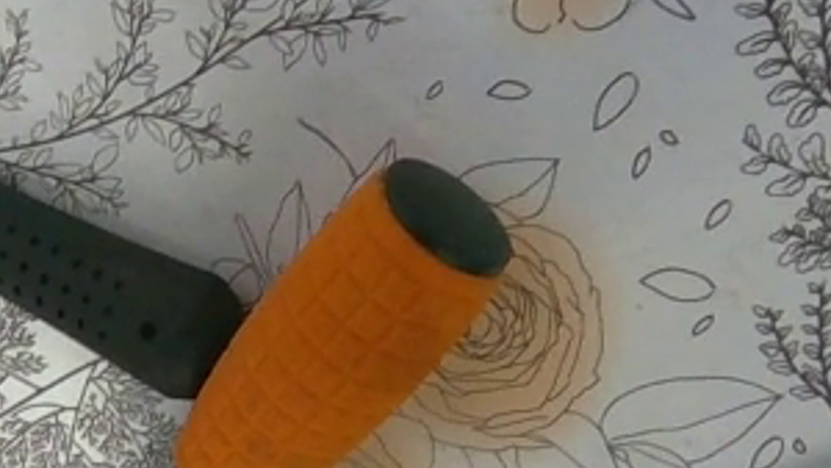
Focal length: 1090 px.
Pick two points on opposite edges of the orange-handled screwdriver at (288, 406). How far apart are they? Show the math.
Physical size ≈ 2.4 cm
Endpoints: (228, 353), (344, 456)
Size in the image = √((344 - 228)² + (456 - 353)²) = 155 px
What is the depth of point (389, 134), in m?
0.165
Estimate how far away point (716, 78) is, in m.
0.145
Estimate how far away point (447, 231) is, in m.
0.144
